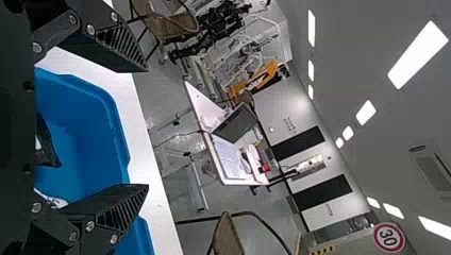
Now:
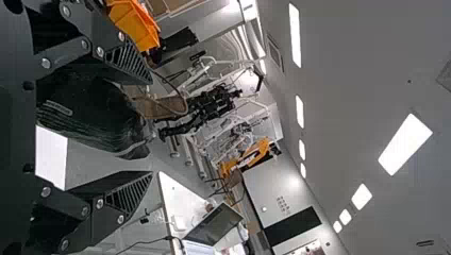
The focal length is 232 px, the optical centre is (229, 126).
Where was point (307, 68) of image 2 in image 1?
out of view
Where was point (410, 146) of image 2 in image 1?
[422, 57]
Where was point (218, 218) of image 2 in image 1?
[239, 118]
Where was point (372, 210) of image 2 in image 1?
[375, 125]
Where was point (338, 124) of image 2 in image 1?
[351, 40]
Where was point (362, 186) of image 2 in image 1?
[367, 102]
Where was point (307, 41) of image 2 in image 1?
out of view
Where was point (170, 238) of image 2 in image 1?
[202, 131]
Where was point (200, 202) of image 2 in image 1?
[220, 111]
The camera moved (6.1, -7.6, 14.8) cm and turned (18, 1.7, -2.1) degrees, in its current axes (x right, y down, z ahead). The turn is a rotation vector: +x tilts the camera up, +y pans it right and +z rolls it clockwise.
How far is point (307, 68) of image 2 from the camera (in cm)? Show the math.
Match in image 1: out of view, so can't triangulate
Estimated depth ≈ 430.4 cm
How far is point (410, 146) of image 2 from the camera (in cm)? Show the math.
Match in image 1: (422, 57)
Lens distortion: small
Without the rotation = (422, 57) rotated by (-18, -1.7, 2.1) degrees = (405, 139)
Shift in y = 139 − 146 = -7 px, too small to triangulate
Estimated depth ≈ 246.6 cm
